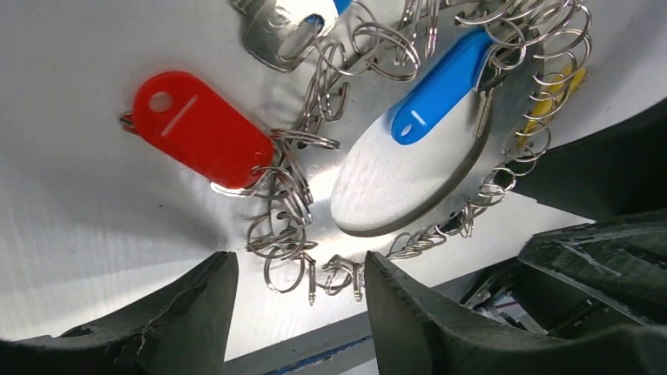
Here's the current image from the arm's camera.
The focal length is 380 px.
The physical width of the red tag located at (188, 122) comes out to 22 mm.
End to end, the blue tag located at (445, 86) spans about 49 mm.
